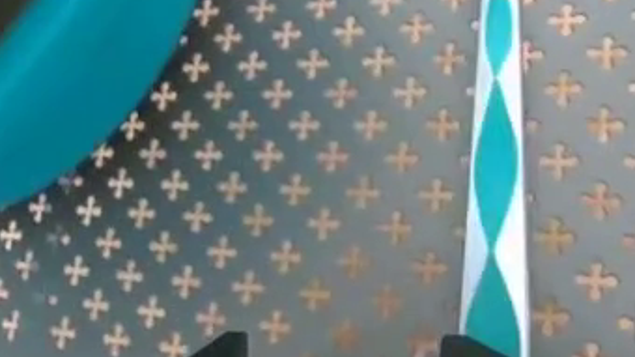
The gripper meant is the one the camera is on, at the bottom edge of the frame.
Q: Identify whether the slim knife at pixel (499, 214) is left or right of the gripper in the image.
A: right
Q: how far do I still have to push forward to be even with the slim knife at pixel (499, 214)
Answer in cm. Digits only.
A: 2.4
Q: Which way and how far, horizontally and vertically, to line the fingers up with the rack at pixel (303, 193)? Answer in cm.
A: 0.9 to the left, then 1.9 up
